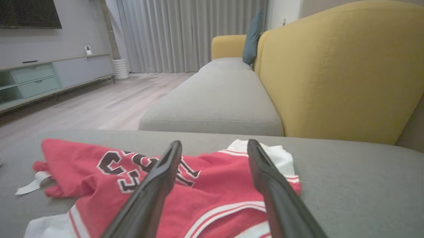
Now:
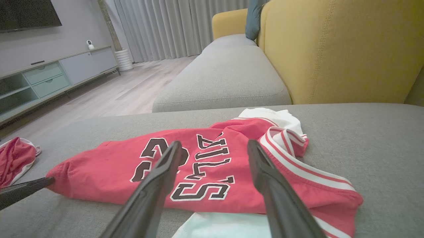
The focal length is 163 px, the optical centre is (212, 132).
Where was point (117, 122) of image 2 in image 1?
[94, 139]
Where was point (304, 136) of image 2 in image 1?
[296, 179]
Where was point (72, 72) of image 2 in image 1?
[65, 75]
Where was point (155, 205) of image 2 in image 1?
on the gripper
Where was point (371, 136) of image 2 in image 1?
[370, 185]
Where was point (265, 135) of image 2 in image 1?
hidden
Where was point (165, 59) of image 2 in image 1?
[162, 72]
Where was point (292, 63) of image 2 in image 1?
[286, 93]
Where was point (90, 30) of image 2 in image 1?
[90, 37]
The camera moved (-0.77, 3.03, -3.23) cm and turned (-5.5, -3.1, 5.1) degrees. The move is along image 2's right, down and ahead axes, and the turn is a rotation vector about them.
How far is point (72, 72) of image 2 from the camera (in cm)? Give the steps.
In image 1: (65, 75)
Lens distortion: too large to triangulate
Depth by eye ≈ 205.4 cm
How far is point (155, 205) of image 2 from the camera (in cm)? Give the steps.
In image 1: it moves with the camera, so can't triangulate
Depth by eye ≈ 6.9 cm
